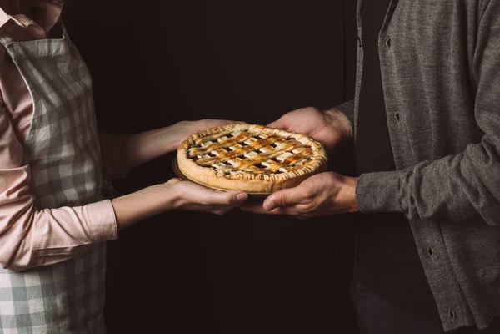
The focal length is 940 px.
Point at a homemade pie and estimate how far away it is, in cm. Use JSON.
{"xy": [249, 159], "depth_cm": 171.1}
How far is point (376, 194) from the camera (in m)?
1.600
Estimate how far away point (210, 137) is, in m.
1.827
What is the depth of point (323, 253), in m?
2.271
